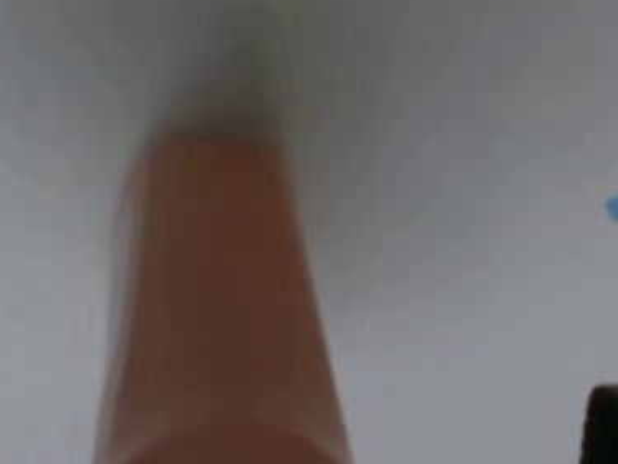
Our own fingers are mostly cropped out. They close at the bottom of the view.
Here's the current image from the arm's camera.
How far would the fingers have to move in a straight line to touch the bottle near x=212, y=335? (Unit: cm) 1.7 cm
